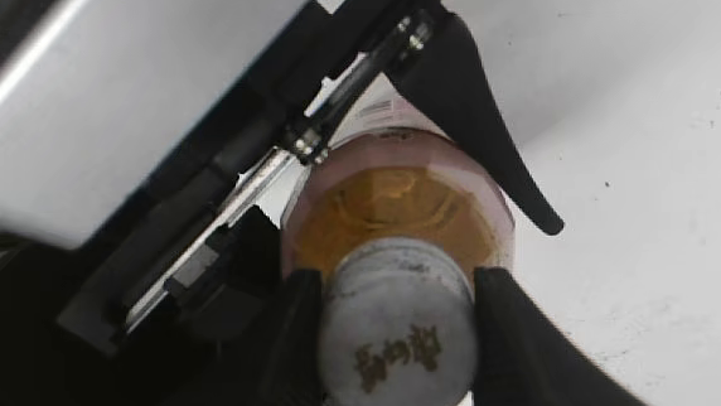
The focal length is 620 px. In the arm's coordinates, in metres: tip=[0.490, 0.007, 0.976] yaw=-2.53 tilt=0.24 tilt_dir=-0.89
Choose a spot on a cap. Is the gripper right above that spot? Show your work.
Cap: at (400, 347)
Going straight down, the gripper lands at: (400, 317)
Error right in the picture ≈ 0.000 m
Error up in the picture ≈ 0.002 m
Picture right, in the arm's axes = (cos(yaw), sin(yaw)) = (cos(-2.53), sin(-2.53)) = (-0.819, -0.574)
Picture up, in the arm's axes = (-sin(yaw), cos(yaw)) = (0.574, -0.819)
Move = error right × picture right + error up × picture up = 0.000 × (-0.819, -0.574) + 0.002 × (0.574, -0.819) = (0.001, -0.002) m
Target = tip + move = (0.490, 0.007) + (0.001, -0.002) = (0.491, 0.005) m
Distance to move = √(0.001² + (-0.002)²) = 0.002 m
Lined up (within 0.02 m)? 0.002 < 0.02, so yes
